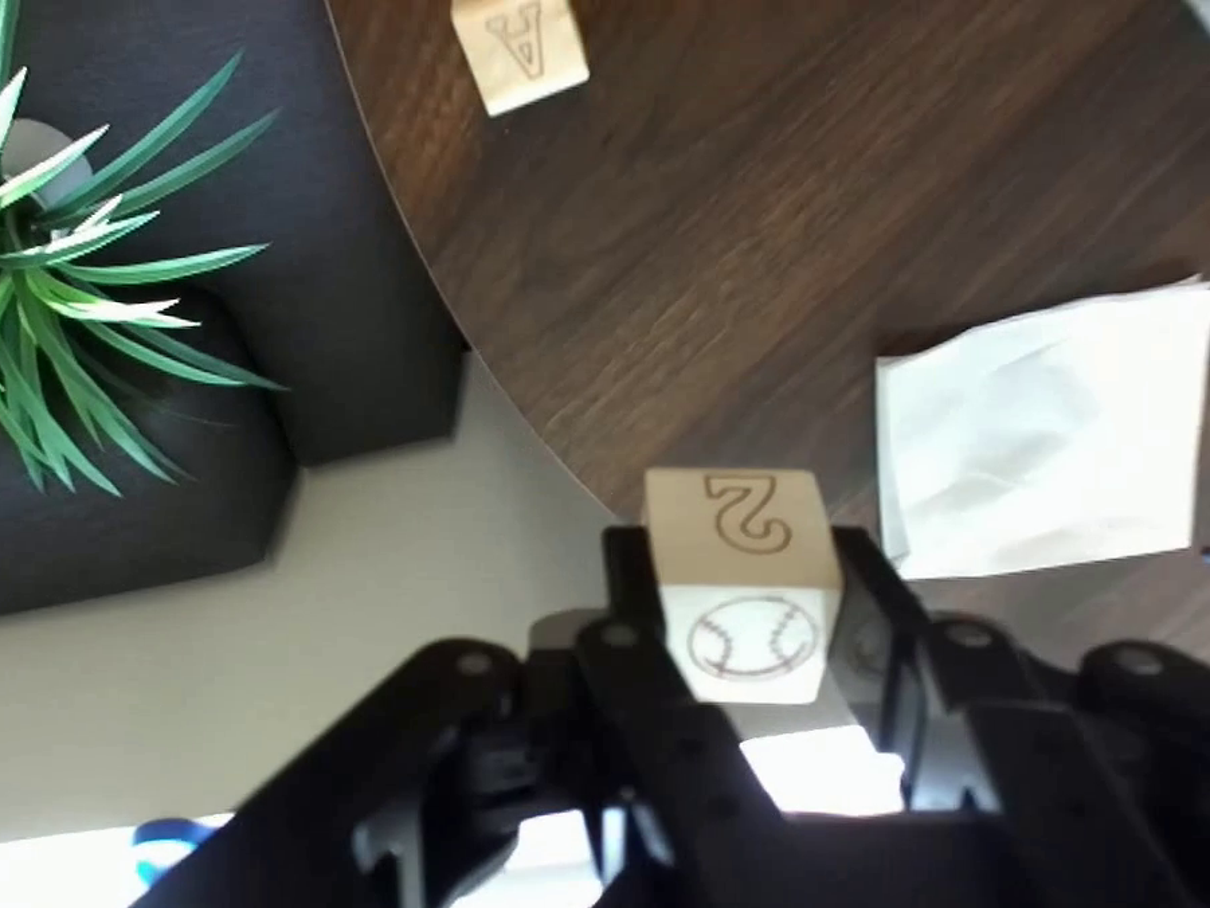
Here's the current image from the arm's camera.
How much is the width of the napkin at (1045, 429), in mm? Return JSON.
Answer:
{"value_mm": 127}
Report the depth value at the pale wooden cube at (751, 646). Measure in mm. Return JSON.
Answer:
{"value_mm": 155}
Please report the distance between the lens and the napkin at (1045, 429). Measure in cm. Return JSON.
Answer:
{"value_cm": 38.4}
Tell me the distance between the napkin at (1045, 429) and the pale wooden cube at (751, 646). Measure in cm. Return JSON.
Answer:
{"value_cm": 28.5}
